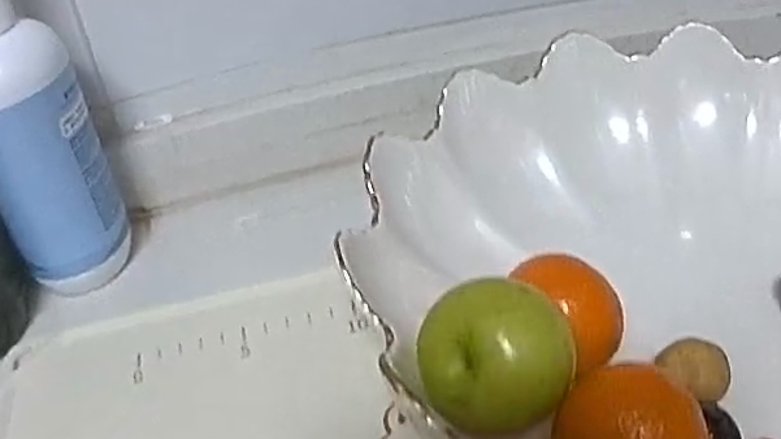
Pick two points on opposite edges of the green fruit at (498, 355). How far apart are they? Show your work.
Real size ≈ 4.6 cm
Opposite edges: (417, 355), (575, 355)
Size in the image = 575 - 417 = 158 px
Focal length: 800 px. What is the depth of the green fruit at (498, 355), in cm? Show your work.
Distance from the camera = focal length × real size / size in the image = 800 × 4.6 / 158 = 23.3 cm
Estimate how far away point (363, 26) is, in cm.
40.1
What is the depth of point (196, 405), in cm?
31.1
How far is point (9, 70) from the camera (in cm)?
29.3
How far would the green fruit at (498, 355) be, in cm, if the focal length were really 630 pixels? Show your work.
Distance from the camera = focal length × real size / size in the image = 630 × 4.6 / 158 = 18.3 cm
